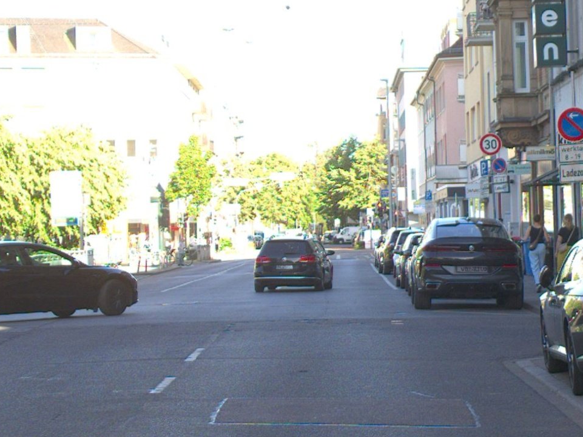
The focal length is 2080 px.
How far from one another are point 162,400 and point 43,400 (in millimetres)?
1180

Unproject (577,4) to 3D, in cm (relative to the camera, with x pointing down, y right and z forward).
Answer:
(-519, 699, 5061)

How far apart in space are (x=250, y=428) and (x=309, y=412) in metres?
1.43

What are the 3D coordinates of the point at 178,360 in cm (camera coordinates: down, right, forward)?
(164, -131, 2406)

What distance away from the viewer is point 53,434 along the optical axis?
52.0 ft

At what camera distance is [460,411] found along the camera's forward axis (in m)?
17.5

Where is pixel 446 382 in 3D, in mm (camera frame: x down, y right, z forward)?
(1645, 1556, 20890)

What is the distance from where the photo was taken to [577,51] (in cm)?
5070

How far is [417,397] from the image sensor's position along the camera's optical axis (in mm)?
18884

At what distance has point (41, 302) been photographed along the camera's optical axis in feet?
122

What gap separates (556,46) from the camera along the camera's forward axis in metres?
61.6

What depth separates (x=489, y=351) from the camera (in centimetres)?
2529

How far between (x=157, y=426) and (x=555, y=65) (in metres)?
46.7

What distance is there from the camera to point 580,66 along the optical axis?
55.0 m

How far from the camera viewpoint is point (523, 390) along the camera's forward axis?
66.0 ft

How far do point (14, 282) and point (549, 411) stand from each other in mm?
20000
